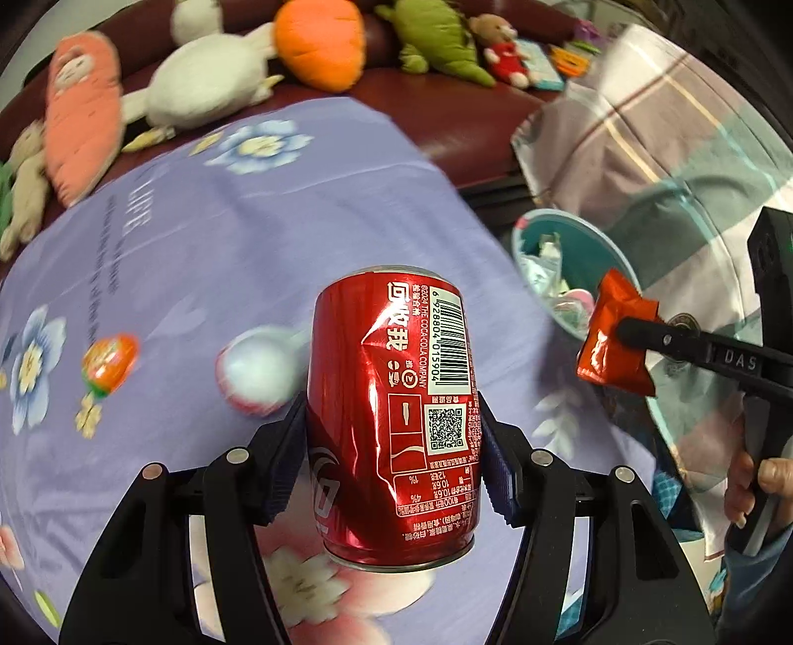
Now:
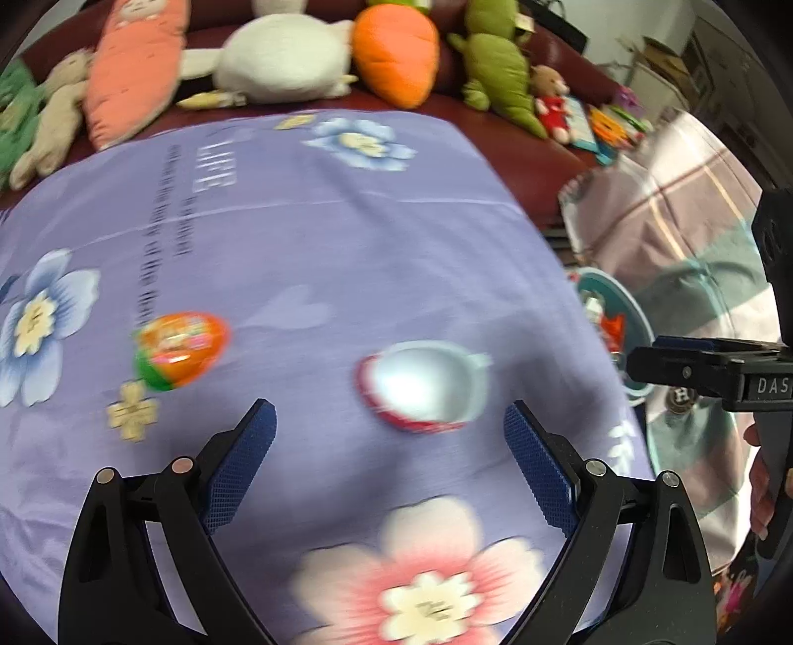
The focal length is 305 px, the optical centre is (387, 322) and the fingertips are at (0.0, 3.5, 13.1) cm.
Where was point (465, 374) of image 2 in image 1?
[286, 355]
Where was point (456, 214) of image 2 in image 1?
[342, 189]
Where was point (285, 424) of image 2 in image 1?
[173, 413]
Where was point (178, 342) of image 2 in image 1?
[102, 360]
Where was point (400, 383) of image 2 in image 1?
[242, 370]
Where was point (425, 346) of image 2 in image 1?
[259, 333]
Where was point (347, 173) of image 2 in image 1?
[235, 182]
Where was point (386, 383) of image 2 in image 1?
[231, 371]
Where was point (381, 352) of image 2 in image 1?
[231, 343]
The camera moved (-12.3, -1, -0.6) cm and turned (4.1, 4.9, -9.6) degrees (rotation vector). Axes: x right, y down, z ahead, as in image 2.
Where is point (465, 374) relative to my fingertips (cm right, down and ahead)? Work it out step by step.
Same point in image 1: (286, 355)
Lens distortion: small
Corrected for the turn = (286, 355) rotated by (-4.1, -4.9, 9.6) degrees = (249, 358)
Shift in x = 249 − 465 = -216 px
Pixels from centre = 249 − 387 = -138 px
Depth = (focal length × move right − pixels from centre × move ahead) / shift = (305 × (-12.3) − (-138) × (-0.6)) / (-216) = (-3751.5 − 82.8) / (-216) = -3834.3 / (-216) = 17.8 cm
Right of the camera = (x − centre x) × depth / focal length = (465 − 387) × 17.8 / 305 = 4.6 cm
Down from the camera = (y − centre y) × depth / focal length = (374 − 322) × 17.8 / 305 = 3.0 cm
Offset = (right, down, depth) − fingertips = (4.6, 3.0, 17.8) − (0.0, 3.5, 13.1) = (4.6, -0.5, 4.7) cm
If I closed now, would that point be between the fingertips? no
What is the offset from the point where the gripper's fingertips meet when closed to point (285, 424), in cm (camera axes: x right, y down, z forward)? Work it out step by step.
Same point in image 1: (173, 413)
Lens distortion: too large to triangulate
Depth by eye ≈ 16.4 cm
Right of the camera ≈ -6.0 cm
Down from the camera ≈ 5.9 cm
Offset = (right, down, depth) − fingertips = (-6.0, 5.9, 16.4) − (0.0, 3.5, 13.1) = (-6.0, 2.4, 3.3) cm
If I closed now, would that point be between the fingertips? no
